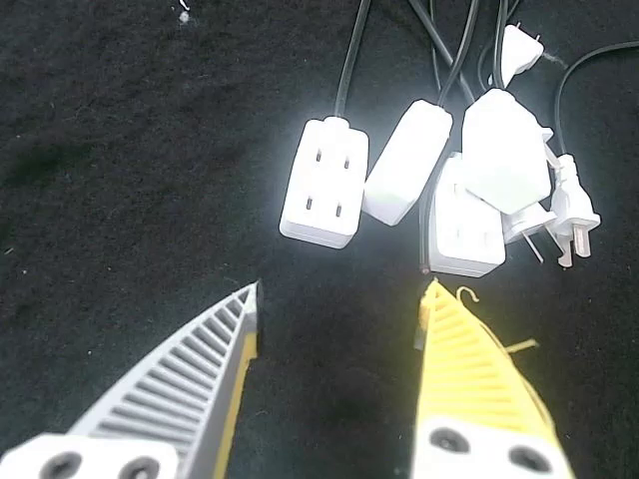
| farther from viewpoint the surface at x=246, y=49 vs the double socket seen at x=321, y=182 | surface at x=246, y=49 |
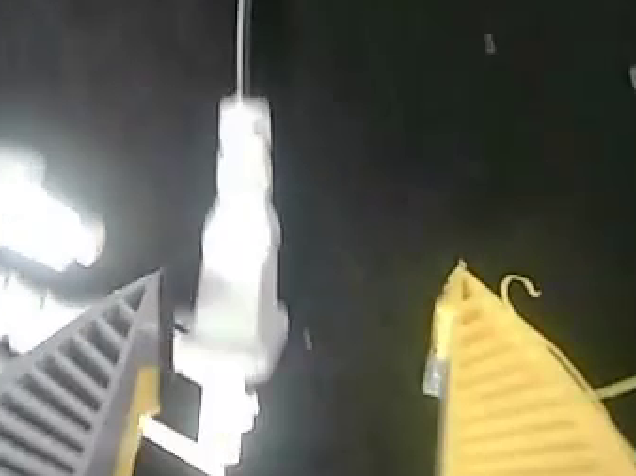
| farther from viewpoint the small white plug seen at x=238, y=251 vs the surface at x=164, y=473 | surface at x=164, y=473 |
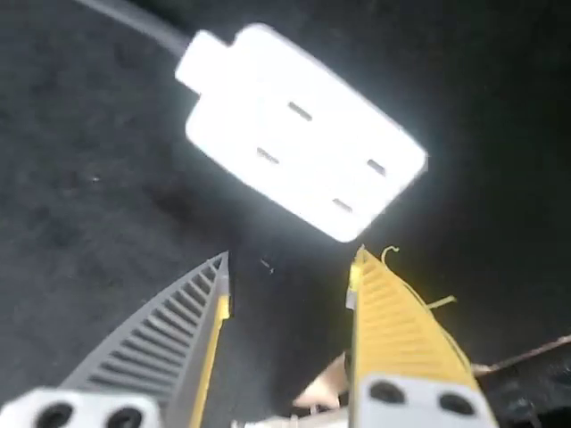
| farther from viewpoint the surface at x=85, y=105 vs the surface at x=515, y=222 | surface at x=515, y=222 |
